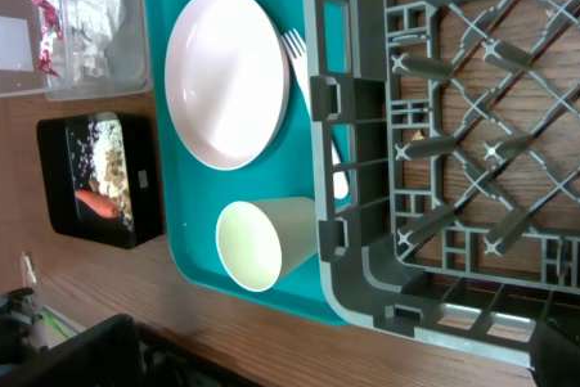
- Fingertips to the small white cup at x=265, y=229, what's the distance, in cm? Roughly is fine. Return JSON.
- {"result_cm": 25}
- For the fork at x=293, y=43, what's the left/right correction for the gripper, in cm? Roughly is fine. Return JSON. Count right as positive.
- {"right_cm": -4}
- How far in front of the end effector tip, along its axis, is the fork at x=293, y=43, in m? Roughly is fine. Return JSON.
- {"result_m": 0.34}
